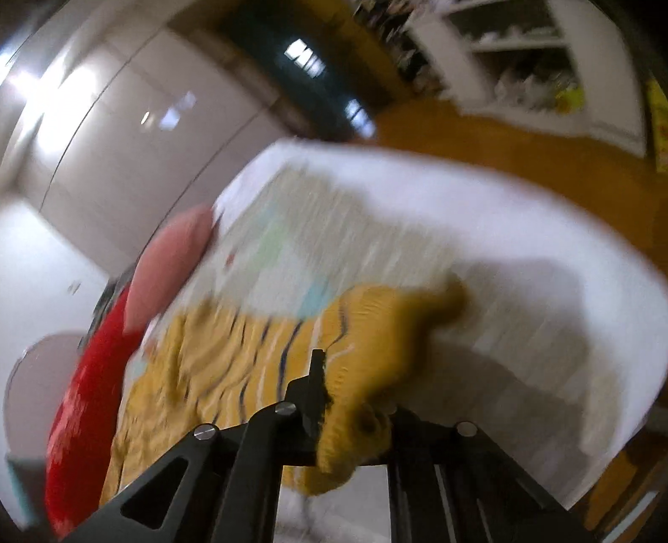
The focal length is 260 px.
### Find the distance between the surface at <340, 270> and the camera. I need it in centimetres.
21.4 cm

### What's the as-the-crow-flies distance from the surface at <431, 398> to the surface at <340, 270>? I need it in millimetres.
127 mm

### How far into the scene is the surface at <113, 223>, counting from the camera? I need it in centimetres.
162.3 cm

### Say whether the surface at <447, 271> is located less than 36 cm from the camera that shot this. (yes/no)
Yes

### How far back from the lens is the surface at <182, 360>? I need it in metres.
0.297 m

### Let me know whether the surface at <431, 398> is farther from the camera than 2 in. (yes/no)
Yes

